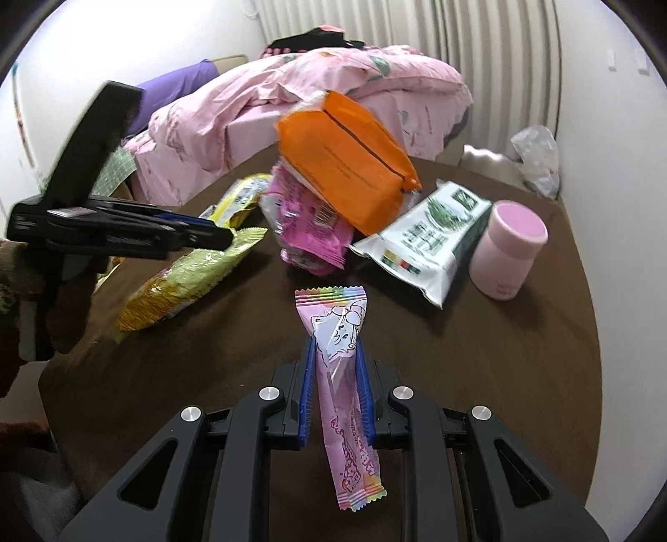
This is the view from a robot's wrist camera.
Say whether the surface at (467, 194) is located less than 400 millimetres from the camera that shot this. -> yes
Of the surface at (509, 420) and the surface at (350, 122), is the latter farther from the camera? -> yes
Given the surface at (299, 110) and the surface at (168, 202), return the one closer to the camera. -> the surface at (299, 110)
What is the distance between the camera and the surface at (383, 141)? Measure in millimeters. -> 226 millimetres
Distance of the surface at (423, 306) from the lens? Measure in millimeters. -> 184 millimetres
